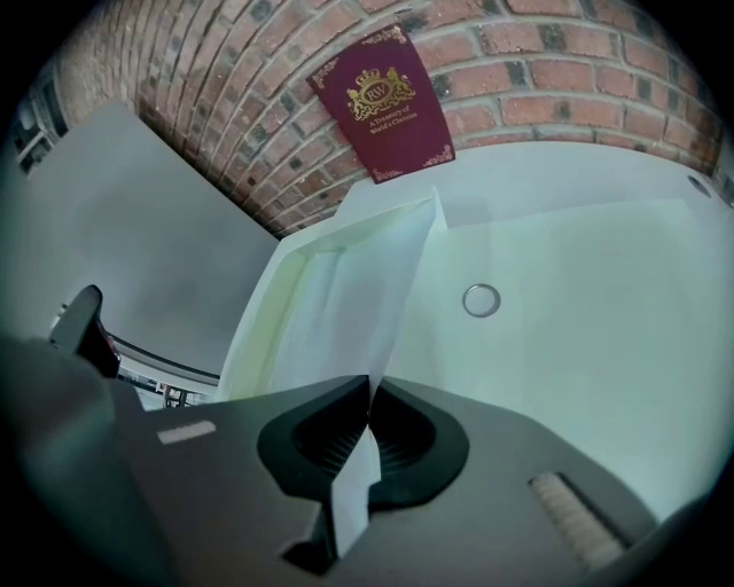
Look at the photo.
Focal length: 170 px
Depth estimate for the point at (431,320), please. Measure in metres. No need to be exact.
approx. 0.14 m
whats closer to the camera the point at (447,281) or the point at (260,167)
the point at (447,281)
Order the point at (471,365) and the point at (221,188) by distance to the camera: which is closest?
the point at (471,365)
camera to the point at (354,181) distance pls
Measure in metres. No need to be exact.
approx. 0.36 m
Can you tell how far the point at (512,280) is from the camera? Measure in metres. No need to be exact.
approx. 0.12 m
Length of the straight line joining the point at (260,167) and the point at (471,365)? Measure in metres. No need to be exact.
approx. 0.59 m
